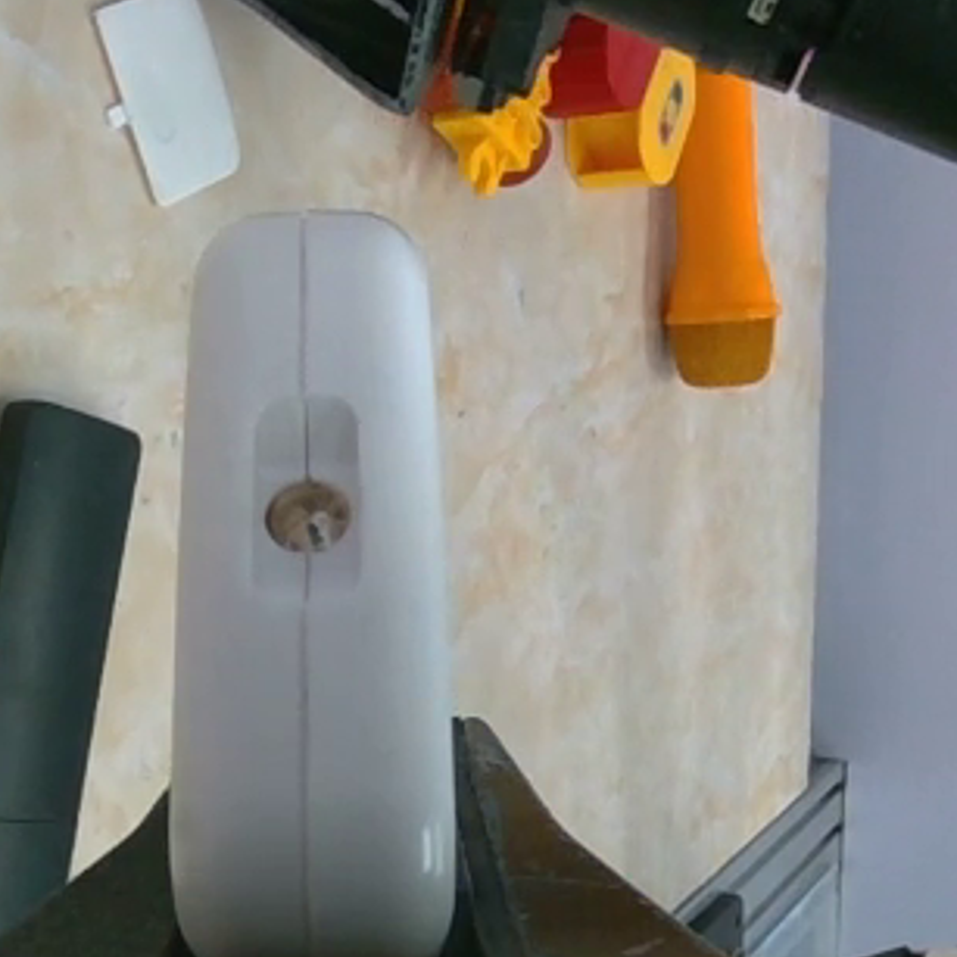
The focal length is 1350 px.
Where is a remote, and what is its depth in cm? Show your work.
Pixel: (313, 609)
Edges: (176, 656), (450, 656)
Size in pixels = 450 - 176 = 274 px
True size ~ 1.7 cm
Distance from the camera = focal length * true size / size in pixels = 1350 * 1.7 / 274 = 8.4 cm
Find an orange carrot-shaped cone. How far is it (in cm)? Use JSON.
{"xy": [718, 216], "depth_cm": 57.9}
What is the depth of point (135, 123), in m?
0.335
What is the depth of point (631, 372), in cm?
58.4
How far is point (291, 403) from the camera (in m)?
0.088
